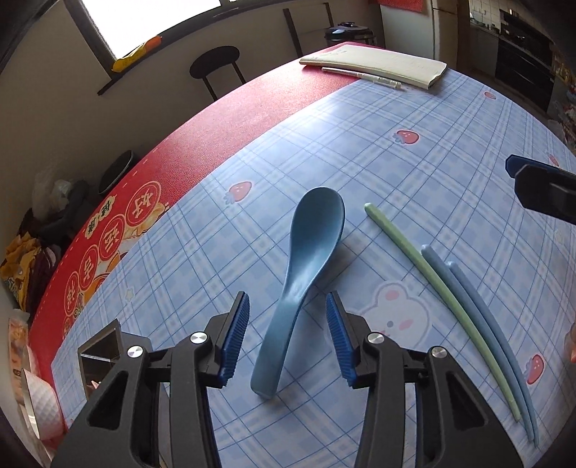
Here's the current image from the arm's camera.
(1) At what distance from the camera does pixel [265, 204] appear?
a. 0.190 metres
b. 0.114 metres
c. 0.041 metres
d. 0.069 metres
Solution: a. 0.190 metres
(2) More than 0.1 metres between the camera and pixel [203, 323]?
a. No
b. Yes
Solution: b. Yes
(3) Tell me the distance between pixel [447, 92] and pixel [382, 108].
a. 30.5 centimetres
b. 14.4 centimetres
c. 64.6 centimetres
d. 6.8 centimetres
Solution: b. 14.4 centimetres
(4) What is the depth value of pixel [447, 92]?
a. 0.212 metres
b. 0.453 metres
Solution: a. 0.212 metres
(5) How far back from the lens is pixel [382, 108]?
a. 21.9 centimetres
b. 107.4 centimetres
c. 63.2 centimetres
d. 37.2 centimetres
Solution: a. 21.9 centimetres
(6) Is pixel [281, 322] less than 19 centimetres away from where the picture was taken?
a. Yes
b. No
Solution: a. Yes
